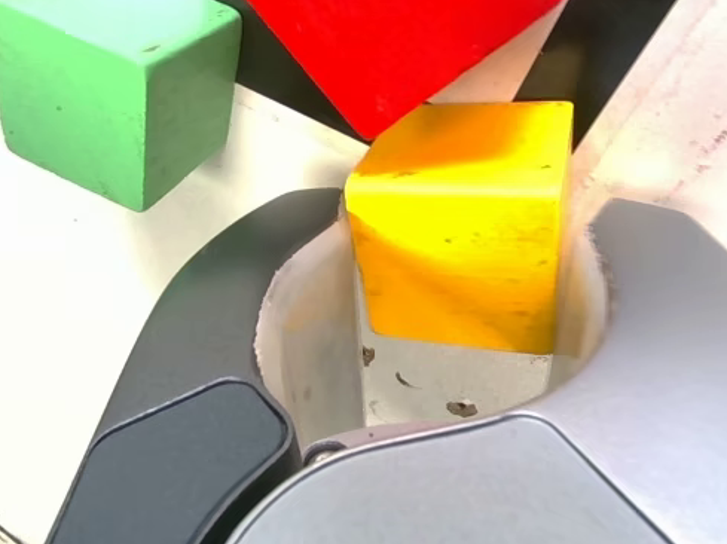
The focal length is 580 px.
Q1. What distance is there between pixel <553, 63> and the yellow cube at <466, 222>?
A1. 45 millimeters

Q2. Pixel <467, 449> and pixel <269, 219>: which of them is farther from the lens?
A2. pixel <269, 219>

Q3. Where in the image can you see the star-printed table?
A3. No star-printed table in view, so I can't say.

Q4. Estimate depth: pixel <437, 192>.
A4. 106 millimeters

